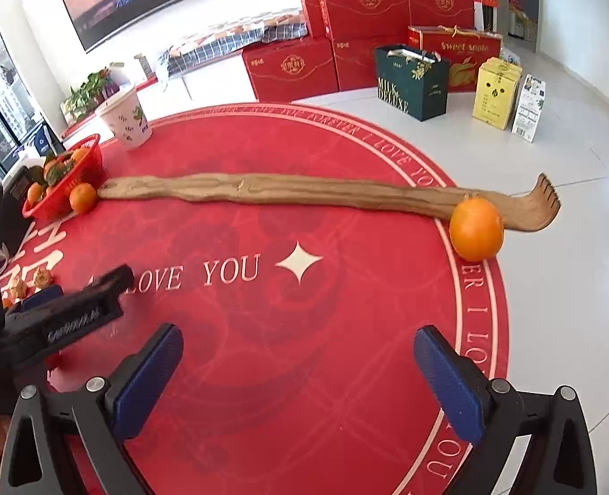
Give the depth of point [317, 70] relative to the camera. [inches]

Roughly 43.8 inches.

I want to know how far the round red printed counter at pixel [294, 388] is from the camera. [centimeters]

I'd say 12.7 centimeters.

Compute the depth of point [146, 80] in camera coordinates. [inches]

It's about 50.6 inches away.

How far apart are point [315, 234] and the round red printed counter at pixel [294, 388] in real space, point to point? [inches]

It comes to 3.8 inches.

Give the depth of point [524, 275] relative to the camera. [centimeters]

The camera is 53.5 centimeters from point [524, 275].

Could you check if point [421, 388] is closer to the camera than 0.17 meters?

Yes

